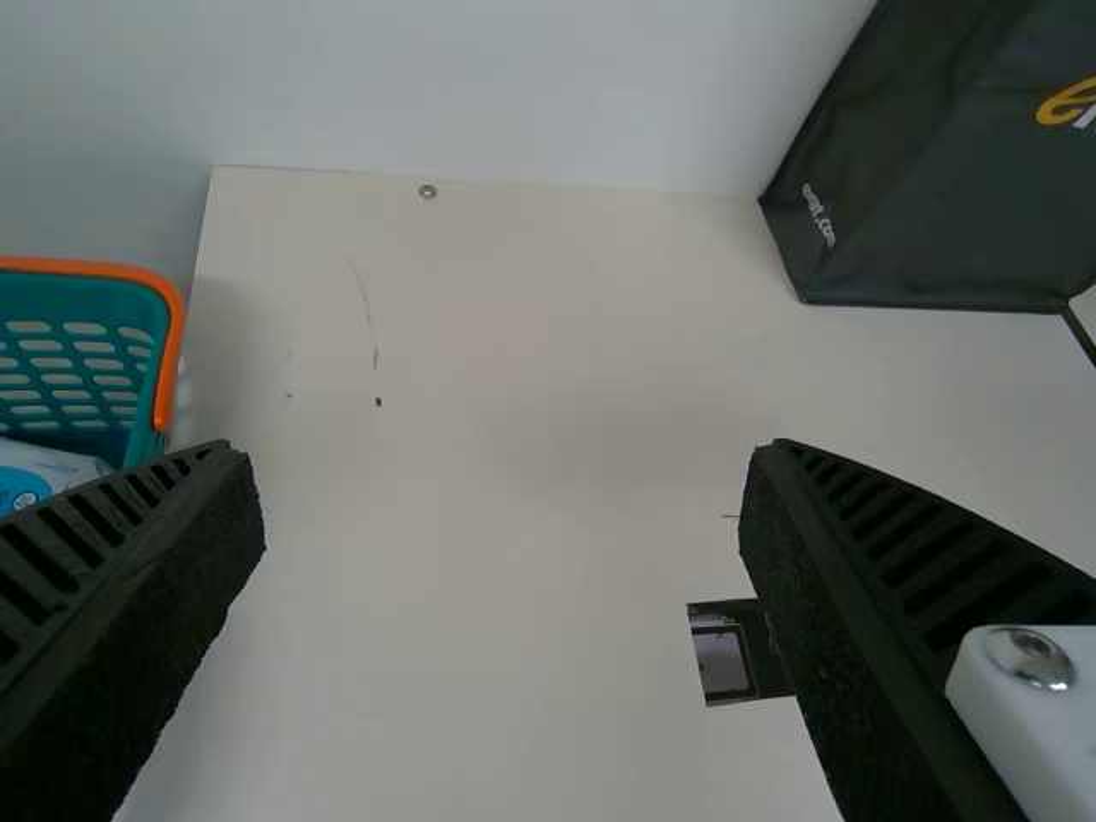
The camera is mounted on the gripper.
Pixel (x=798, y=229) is 2.5 cm above the work surface.
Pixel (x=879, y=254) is 5.6 cm above the work surface.
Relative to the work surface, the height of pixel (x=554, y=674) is 0.0 cm.
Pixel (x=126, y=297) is 3.0 cm above the work surface.
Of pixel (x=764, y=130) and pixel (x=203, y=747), pixel (x=764, y=130) is higher.
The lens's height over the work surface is 39.9 cm.
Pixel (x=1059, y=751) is 34.6 cm above the work surface.
